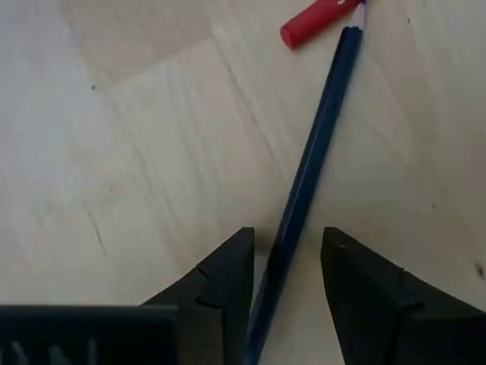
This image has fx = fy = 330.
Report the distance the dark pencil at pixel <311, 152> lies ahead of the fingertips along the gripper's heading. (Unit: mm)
7 mm
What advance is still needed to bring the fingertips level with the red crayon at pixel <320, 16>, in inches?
1.0 in
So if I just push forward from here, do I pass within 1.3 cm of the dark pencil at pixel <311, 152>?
no
